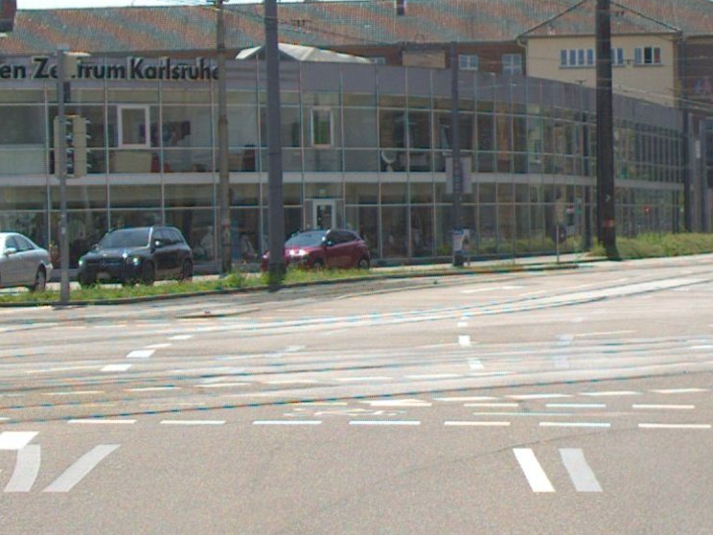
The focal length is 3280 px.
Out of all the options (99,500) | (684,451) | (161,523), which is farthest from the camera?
(684,451)

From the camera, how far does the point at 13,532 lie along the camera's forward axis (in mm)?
16855

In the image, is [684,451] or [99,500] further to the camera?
[684,451]

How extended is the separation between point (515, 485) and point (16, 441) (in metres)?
4.36

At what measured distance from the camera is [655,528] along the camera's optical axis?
1686 centimetres

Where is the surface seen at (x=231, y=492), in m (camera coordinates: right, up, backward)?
(-0.72, -1.28, -18.85)

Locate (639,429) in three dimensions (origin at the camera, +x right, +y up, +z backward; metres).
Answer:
(2.02, -1.15, -23.48)

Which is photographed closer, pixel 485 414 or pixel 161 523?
pixel 161 523

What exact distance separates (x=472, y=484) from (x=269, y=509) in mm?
1745

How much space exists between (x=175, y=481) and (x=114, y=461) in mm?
1312

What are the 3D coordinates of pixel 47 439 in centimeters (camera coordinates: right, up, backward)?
(-212, -117, -2243)

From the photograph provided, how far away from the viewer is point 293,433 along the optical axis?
75.6ft

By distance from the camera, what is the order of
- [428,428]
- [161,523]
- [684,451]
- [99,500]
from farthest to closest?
1. [428,428]
2. [684,451]
3. [99,500]
4. [161,523]

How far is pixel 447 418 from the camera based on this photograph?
2432 centimetres

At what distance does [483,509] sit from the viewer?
17.9 meters

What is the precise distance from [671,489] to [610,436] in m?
3.78

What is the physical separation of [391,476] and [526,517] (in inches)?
92.6

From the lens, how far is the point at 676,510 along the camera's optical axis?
17912mm

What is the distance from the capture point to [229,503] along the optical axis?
60.2ft

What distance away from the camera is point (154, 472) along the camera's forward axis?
20043 mm

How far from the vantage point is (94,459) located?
68.9 ft

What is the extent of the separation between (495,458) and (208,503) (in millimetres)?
3218
